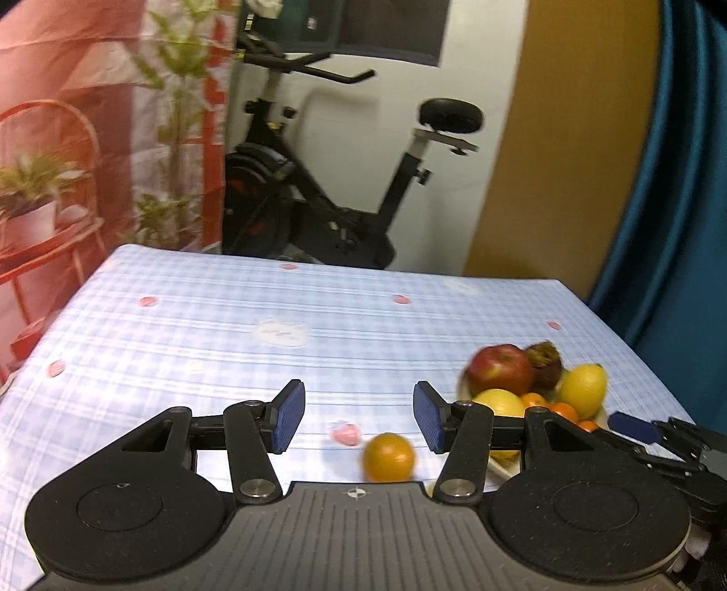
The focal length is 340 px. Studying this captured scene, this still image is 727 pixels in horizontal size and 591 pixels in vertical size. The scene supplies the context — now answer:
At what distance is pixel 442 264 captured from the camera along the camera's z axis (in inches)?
54.56

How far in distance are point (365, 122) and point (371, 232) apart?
480 millimetres

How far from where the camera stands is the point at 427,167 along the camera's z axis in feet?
3.984

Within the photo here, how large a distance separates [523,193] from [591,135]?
205 mm

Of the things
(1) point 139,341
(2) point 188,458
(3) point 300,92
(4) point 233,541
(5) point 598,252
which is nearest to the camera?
(4) point 233,541

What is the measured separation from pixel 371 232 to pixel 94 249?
0.862 metres

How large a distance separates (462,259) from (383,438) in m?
1.242

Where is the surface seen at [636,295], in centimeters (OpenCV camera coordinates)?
(59.5, -1.5, 53.6)

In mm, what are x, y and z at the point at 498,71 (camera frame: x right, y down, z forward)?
(525, -854, 951)

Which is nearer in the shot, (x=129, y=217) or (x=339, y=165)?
(x=129, y=217)

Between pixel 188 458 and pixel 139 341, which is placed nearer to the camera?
pixel 188 458

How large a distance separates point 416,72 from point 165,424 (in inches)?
52.65

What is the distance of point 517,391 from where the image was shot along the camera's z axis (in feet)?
0.943

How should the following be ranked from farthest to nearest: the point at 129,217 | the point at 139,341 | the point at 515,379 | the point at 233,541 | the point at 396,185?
the point at 396,185 > the point at 129,217 > the point at 139,341 > the point at 515,379 > the point at 233,541

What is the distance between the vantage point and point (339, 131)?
124.7 centimetres

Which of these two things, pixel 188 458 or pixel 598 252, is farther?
pixel 598 252

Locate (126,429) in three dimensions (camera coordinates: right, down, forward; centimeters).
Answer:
(-19.9, 11.0, 22.8)

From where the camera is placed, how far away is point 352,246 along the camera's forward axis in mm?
1163

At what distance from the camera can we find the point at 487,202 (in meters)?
0.653

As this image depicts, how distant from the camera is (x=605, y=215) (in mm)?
554

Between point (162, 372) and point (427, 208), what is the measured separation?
1197 mm

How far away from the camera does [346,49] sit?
1.161 m

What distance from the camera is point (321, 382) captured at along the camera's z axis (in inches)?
12.76
